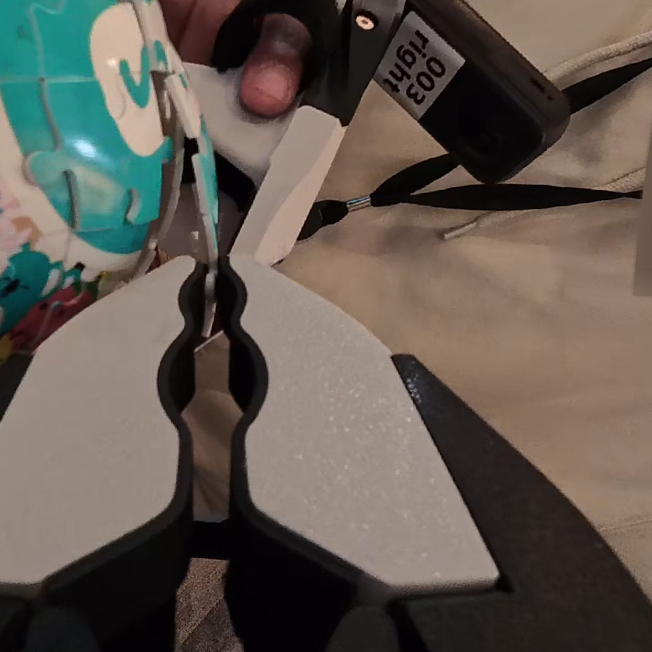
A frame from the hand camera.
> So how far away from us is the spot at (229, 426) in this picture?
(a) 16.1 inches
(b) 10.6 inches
(a) 16.1 inches
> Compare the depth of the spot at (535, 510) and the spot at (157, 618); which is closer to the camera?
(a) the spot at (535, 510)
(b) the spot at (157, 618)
(a) the spot at (535, 510)
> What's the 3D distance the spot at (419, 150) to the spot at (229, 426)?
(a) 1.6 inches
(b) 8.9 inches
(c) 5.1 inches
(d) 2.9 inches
(b) 8.9 inches
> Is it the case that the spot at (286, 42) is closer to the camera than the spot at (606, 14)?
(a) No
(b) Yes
(b) Yes
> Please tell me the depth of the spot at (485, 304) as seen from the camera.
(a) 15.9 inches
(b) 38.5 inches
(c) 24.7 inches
(a) 15.9 inches
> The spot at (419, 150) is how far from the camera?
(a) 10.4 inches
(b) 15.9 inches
(b) 15.9 inches
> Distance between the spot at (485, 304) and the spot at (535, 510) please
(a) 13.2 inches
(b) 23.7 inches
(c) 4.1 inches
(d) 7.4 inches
(a) 13.2 inches
